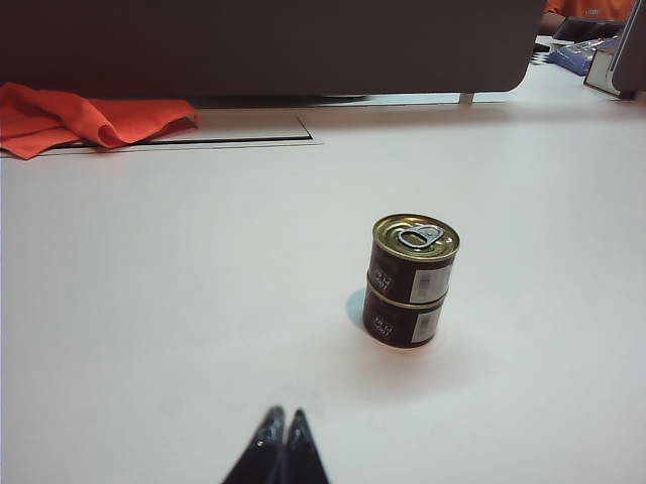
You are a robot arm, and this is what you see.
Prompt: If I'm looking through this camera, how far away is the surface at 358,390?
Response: Around 27 cm

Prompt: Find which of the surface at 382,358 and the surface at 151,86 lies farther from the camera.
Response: The surface at 151,86

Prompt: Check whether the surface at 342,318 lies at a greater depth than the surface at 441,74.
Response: No

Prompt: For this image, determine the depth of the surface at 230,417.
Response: Around 25 cm

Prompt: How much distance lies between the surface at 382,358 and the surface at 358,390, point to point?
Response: Around 3 cm

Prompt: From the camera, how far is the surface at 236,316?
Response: Around 32 cm

